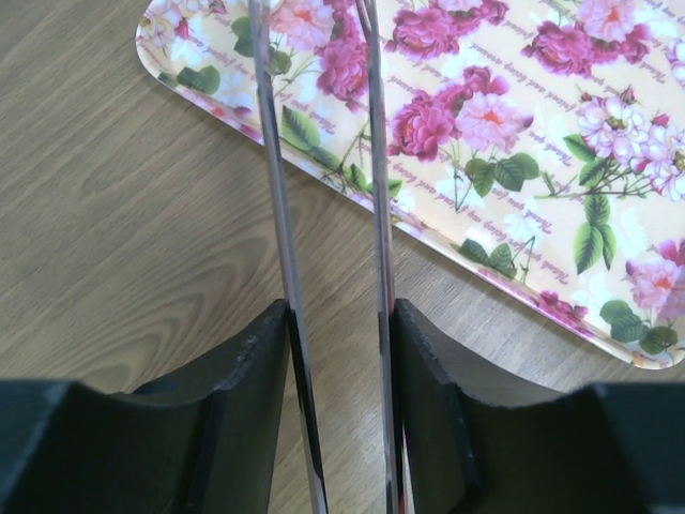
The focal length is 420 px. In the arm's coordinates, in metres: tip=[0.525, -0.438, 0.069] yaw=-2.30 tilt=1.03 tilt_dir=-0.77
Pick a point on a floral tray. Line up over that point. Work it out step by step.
Floral tray: pixel (514, 139)
Spot straight below the gripper: (337, 313)
Error right in the image ~ 0.088 m
Error up in the image ~ 0.084 m
Image right, in the arm's axes = (cos(yaw), sin(yaw)) = (cos(-2.30), sin(-2.30)) = (-0.666, -0.746)
Image up, in the arm's axes = (-sin(yaw), cos(yaw)) = (0.746, -0.666)
Move = error right * image right + error up * image up = 0.088 * (-0.666, -0.746) + 0.084 * (0.746, -0.666) = (0.004, -0.122) m
Target = tip + move = (0.525, -0.438) + (0.004, -0.122) = (0.529, -0.560) m
Distance to move = sqrt(0.004**2 + (-0.122)**2) = 0.122 m
Lined up already (within 0.02 m)? 0.122 >= 0.02, so no
